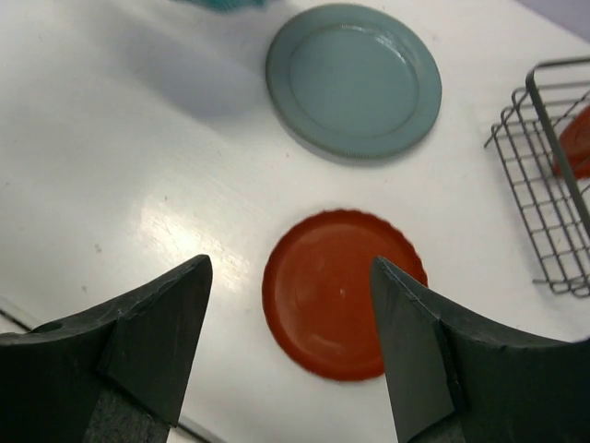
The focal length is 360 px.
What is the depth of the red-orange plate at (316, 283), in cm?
36.9
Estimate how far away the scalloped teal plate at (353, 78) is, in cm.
45.1
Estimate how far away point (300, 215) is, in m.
0.399
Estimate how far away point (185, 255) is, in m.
0.371
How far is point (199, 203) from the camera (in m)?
0.388
